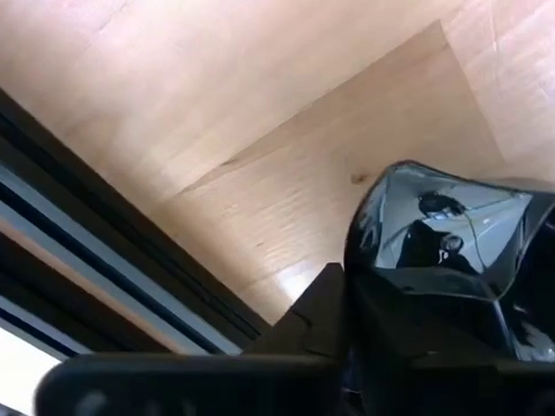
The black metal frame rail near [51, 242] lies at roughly 133 mm from the camera.
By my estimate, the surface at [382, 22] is 92 mm from the camera.
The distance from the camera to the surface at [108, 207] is 132 mm.
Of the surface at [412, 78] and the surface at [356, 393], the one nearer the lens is the surface at [356, 393].
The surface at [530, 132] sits 102 mm from the camera.
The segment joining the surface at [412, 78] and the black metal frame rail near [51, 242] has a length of 128 mm.
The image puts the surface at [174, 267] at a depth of 143 mm.
